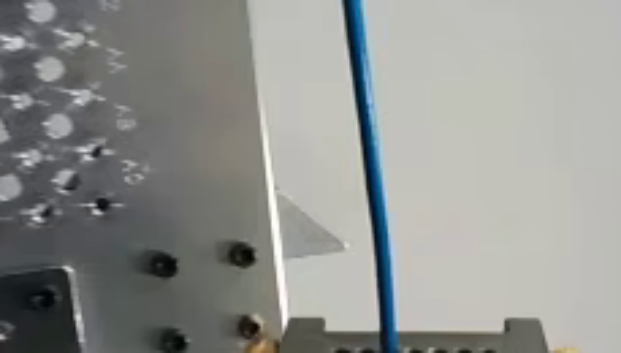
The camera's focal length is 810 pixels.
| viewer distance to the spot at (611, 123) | 0.42m |
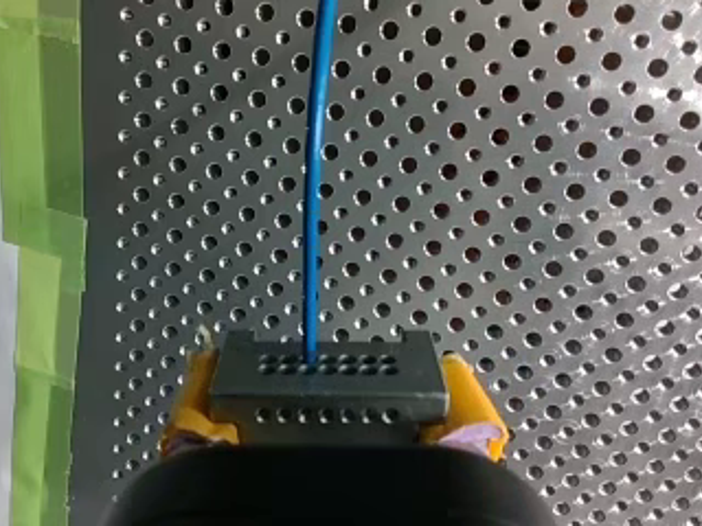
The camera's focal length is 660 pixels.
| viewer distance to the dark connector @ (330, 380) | 0.12m |
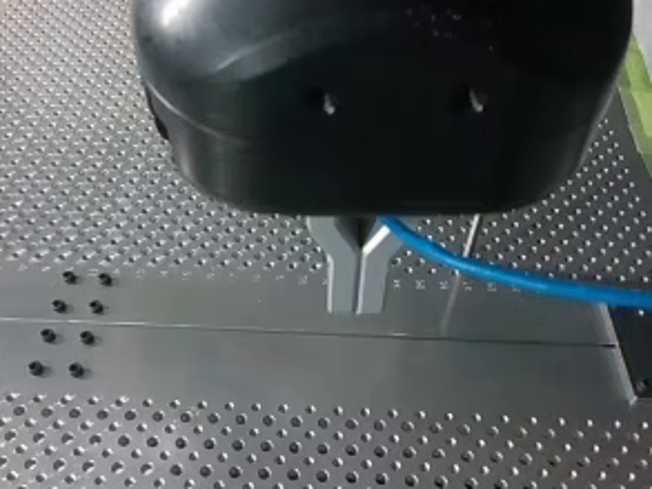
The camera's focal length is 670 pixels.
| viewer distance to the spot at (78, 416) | 0.48m |
